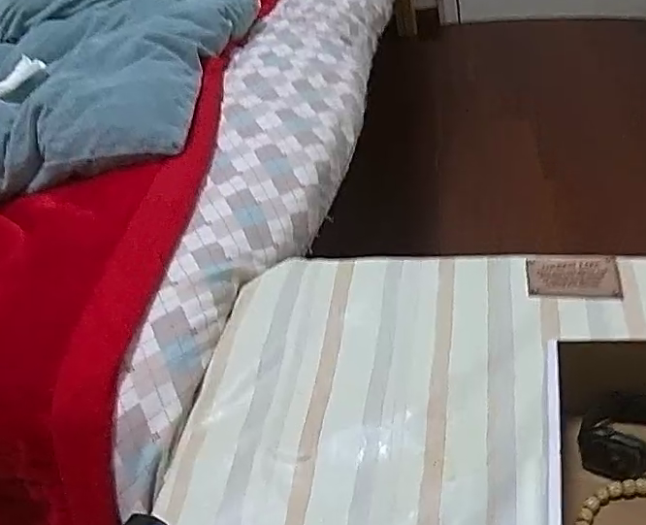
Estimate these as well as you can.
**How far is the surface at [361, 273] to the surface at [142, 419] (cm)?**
21.0 cm

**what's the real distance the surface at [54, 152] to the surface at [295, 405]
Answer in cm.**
46.3 cm

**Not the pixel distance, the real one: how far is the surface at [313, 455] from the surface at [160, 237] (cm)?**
25.6 cm

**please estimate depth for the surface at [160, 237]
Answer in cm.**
52.6 cm

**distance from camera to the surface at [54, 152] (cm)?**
66.1 cm

